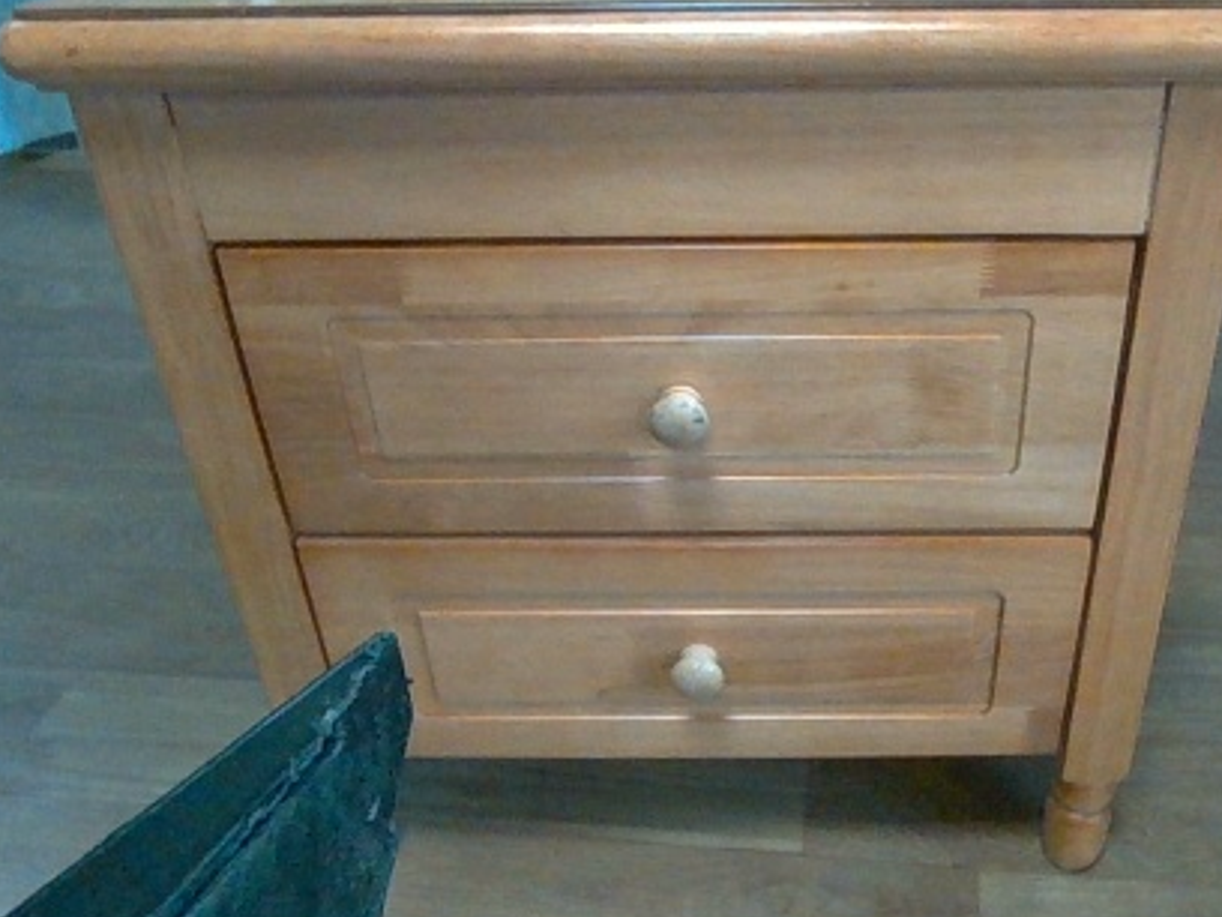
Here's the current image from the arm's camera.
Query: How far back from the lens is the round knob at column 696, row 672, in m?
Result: 0.578 m.
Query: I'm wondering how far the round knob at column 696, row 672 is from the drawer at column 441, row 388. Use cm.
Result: 18.6 cm.
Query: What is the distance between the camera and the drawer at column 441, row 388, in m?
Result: 0.507 m.
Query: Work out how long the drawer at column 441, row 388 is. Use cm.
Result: 36.6 cm.
